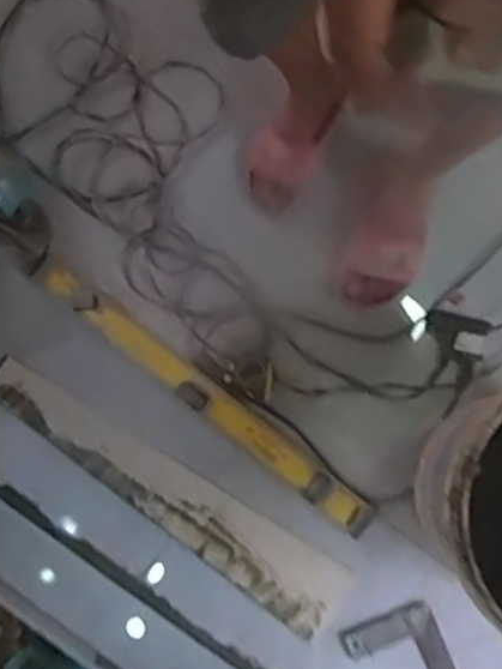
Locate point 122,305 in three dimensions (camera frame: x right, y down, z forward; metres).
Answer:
(-0.195, -0.045, 1.103)

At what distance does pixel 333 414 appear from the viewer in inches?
43.06

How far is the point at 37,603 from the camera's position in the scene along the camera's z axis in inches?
40.00

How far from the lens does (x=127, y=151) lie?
3.799 ft

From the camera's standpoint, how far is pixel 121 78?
46.35 inches

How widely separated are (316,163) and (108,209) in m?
0.336

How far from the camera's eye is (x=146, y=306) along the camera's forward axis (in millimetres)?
1098

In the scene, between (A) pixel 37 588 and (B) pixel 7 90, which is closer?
(A) pixel 37 588

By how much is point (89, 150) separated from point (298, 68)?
1.185ft

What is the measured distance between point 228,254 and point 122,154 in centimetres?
25.7

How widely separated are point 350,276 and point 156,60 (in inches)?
18.93

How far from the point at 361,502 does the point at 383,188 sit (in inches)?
18.24

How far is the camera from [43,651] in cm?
97.5

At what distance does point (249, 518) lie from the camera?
1.074 meters

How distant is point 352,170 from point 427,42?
30.39 inches

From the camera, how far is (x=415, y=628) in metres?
1.058

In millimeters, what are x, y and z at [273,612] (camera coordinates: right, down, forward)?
(32, 396, 1054)

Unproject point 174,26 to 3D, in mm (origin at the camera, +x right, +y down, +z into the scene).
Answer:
(-126, -504, 1178)

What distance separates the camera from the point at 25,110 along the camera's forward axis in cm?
117.2

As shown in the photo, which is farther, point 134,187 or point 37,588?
point 134,187
